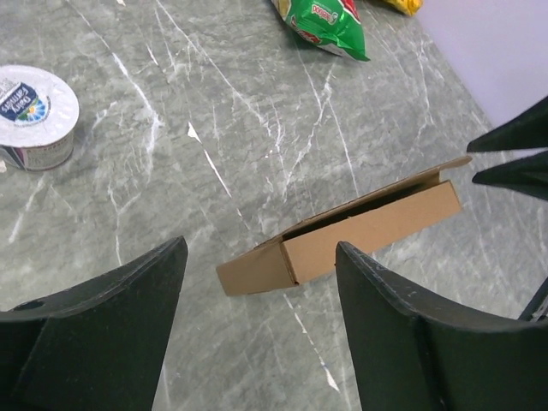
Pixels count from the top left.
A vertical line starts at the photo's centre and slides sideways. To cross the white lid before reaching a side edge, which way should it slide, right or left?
left
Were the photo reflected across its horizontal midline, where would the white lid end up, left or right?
left
